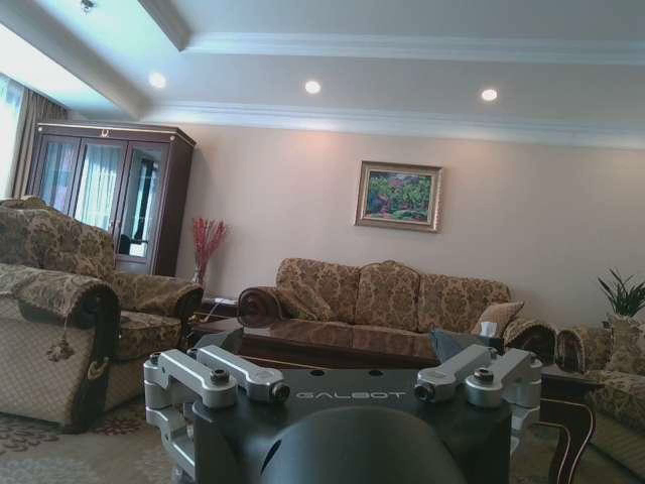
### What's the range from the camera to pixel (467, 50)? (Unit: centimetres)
approx. 285.3 cm

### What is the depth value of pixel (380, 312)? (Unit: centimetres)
approx. 340.1 cm

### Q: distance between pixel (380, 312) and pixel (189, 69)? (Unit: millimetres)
approx. 2736 mm

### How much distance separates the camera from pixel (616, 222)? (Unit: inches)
approx. 138.3 in

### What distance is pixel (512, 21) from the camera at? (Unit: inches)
approx. 103.1 in

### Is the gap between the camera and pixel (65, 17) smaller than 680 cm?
yes

